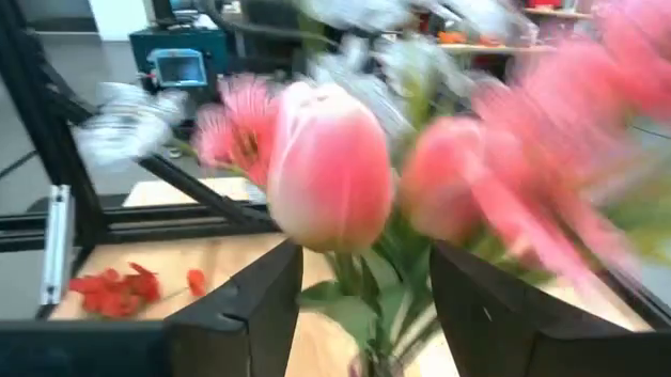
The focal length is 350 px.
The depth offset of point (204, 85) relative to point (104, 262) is 1.79m.
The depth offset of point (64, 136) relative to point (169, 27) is -1.75m.
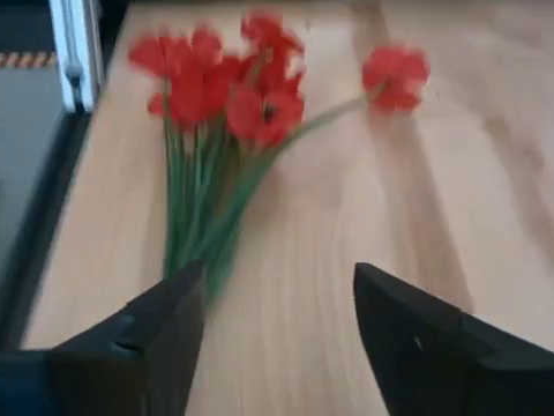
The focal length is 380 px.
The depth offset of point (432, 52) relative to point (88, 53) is 0.04m.
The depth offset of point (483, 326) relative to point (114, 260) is -0.09m.
